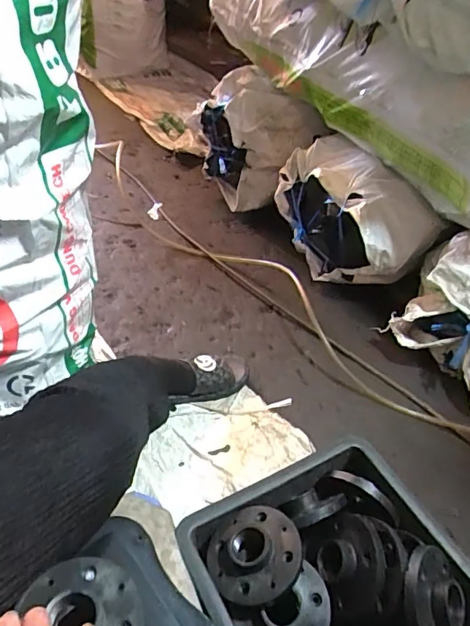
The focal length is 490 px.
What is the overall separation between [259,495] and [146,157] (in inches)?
54.29

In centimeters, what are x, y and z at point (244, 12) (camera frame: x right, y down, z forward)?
(2.3, -76.8, 125.2)

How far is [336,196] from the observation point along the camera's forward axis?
1.133 metres

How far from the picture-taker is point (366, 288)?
1185 millimetres

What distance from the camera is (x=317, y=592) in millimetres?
491

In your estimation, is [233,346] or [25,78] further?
[233,346]

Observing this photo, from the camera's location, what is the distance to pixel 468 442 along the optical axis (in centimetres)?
90.4

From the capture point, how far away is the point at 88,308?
76.4 cm

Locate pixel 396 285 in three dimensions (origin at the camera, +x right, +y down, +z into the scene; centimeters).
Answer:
(38.1, -6.4, 115.6)

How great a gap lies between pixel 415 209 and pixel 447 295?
0.232 meters

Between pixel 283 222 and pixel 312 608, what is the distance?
3.209 feet

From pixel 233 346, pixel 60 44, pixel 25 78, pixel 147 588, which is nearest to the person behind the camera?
pixel 147 588

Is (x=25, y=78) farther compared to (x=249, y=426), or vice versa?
(x=249, y=426)

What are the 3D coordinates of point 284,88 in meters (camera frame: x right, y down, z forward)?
(0.125, -0.560, 1.225)

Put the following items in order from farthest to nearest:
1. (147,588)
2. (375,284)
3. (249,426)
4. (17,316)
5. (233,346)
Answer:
(375,284), (233,346), (249,426), (17,316), (147,588)

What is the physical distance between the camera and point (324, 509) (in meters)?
0.524

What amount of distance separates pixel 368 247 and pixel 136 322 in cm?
52.5

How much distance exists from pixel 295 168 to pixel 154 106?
100.8cm

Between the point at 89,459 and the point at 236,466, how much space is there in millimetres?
446

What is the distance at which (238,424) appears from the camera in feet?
2.931

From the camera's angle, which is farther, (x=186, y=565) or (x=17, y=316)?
(x=17, y=316)

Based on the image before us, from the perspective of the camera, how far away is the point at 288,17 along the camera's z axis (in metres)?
1.133

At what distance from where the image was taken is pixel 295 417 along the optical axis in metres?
0.890
